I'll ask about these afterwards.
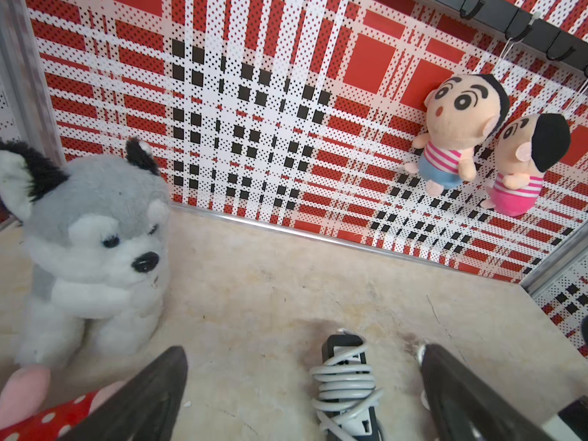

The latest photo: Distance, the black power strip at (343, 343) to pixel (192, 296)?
The segment joining the black power strip at (343, 343) and pixel (192, 296) has a length of 23.4 cm.
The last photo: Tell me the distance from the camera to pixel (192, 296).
Pixel (192, 296) has a depth from the camera of 38.8 cm.
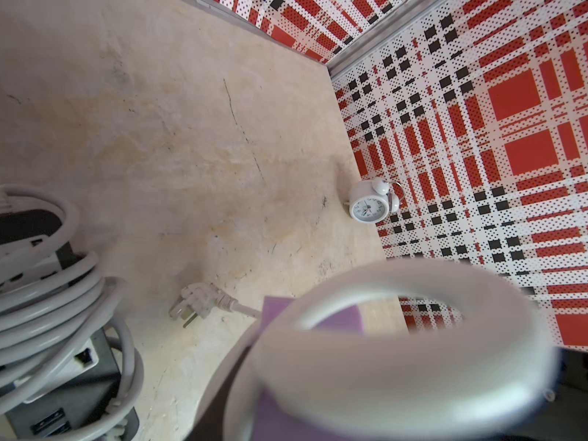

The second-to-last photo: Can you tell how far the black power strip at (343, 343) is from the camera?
In camera coordinates, the black power strip at (343, 343) has a depth of 32.1 cm.
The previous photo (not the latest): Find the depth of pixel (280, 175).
The estimated depth of pixel (280, 175) from the camera is 55.3 cm.
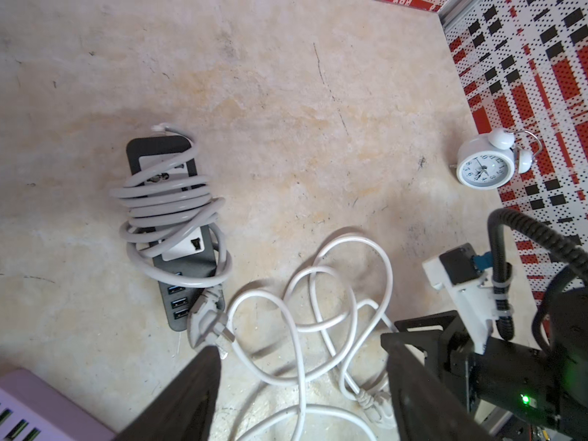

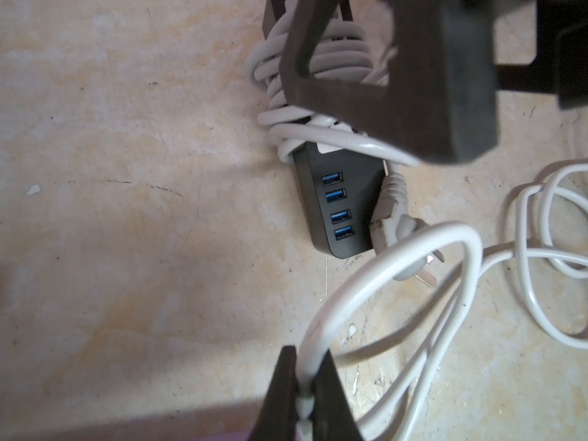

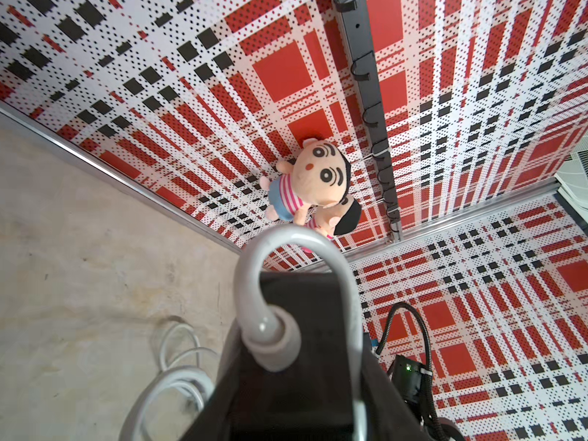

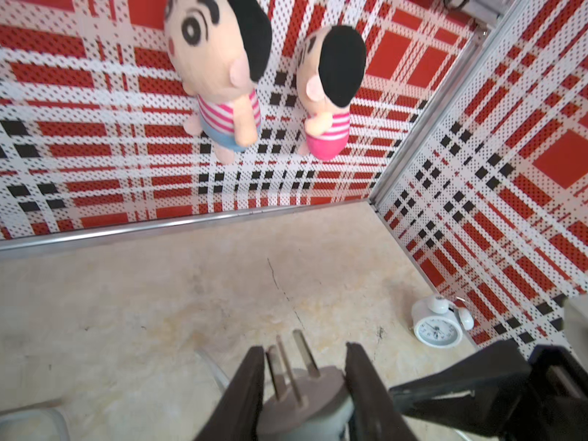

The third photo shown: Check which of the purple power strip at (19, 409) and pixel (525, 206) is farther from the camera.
Comparing pixel (525, 206) and the purple power strip at (19, 409), the more distant object is pixel (525, 206).
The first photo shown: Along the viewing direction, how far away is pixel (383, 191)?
Pixel (383, 191) is at a depth of 57.8 cm.
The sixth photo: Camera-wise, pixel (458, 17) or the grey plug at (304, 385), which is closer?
Of the grey plug at (304, 385) and pixel (458, 17), the one nearer the lens is the grey plug at (304, 385).
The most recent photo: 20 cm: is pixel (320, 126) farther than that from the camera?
yes
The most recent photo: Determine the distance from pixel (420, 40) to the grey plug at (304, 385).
The real-world distance between pixel (420, 40) and the grey plug at (304, 385) is approximately 56.7 cm.
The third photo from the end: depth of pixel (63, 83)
The depth at pixel (63, 83) is 17.8 cm.
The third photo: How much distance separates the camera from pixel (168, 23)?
The estimated depth of pixel (168, 23) from the camera is 30.3 cm.
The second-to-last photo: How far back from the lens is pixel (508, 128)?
Pixel (508, 128) lies at roughly 53.2 cm from the camera.
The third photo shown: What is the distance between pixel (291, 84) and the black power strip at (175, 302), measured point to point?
The direct distance between pixel (291, 84) and the black power strip at (175, 302) works out to 30.1 cm.
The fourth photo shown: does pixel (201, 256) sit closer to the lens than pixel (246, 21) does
yes
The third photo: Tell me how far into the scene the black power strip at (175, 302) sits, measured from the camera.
The black power strip at (175, 302) sits 22.4 cm from the camera.
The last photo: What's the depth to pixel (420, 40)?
From the lens, pixel (420, 40) is about 44.7 cm away.
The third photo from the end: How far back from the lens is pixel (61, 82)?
Pixel (61, 82) lies at roughly 17.8 cm from the camera.
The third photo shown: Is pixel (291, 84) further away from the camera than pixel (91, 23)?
yes
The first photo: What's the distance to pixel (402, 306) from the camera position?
Measured from the camera, pixel (402, 306) is 49.4 cm away.
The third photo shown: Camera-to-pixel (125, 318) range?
Seen from the camera, pixel (125, 318) lies at a depth of 23.8 cm.
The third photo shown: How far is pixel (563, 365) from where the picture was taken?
The z-distance from the camera to pixel (563, 365) is 16.6 cm.
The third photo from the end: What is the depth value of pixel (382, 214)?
Pixel (382, 214) sits 13.9 cm from the camera.
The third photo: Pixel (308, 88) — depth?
The z-distance from the camera to pixel (308, 88) is 36.5 cm.
